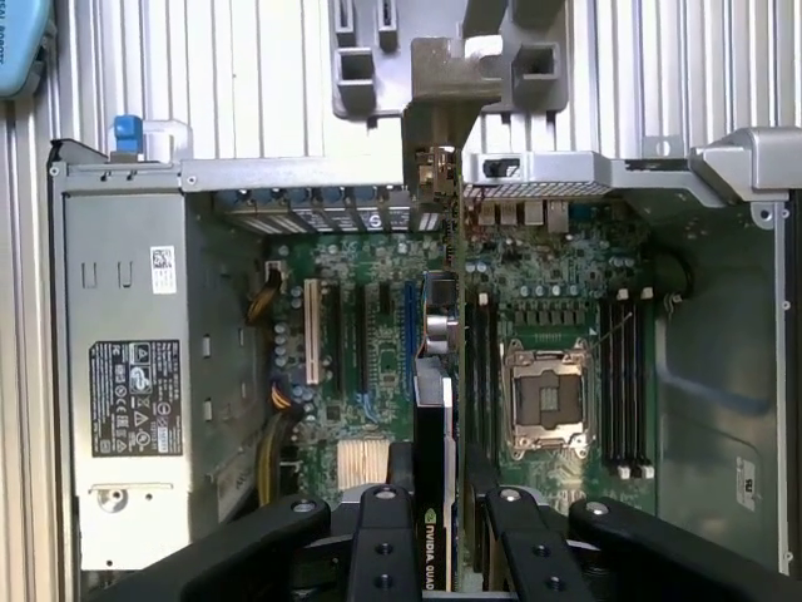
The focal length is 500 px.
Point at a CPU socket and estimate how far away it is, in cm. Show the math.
Pixel: (546, 383)
Edge pixels: (547, 350), (547, 447)
Span in the image = 447 − 350 = 97 px
True span ≈ 8.1 cm
Depth = focal length × true span ÷ span in the image = 500 × 8.1 ÷ 97 = 41.8 cm
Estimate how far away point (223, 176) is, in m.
0.265
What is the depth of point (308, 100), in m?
0.432
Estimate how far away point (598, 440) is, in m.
0.417
